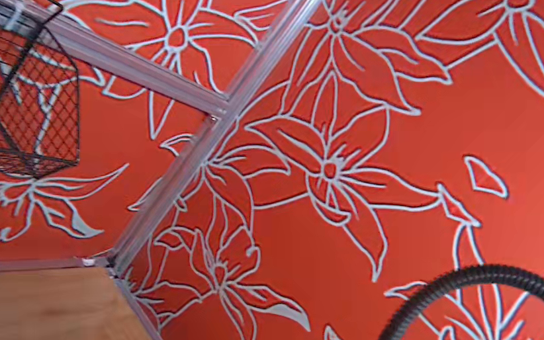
What is the distance between the camera and the point at column 292, row 18? -> approximately 865mm
Does the point at column 206, row 178 lie farther from the camera than the point at column 420, row 193? (yes/no) -> yes
Can you tell how much farther the camera is from the point at column 114, row 274 than from the point at column 485, row 334? -> approximately 319mm
Please compute the straight-line distance between the point at column 485, row 334 and the point at column 292, row 18. -> approximately 617mm
Give the 3D distance separating the point at column 114, row 274 and the point at column 420, row 193. -> approximately 643mm
What's the camera depth reading for the point at column 54, row 250? -> approximately 869mm
Tell me the distance between the camera and the point at column 305, row 200. -> approximately 823mm
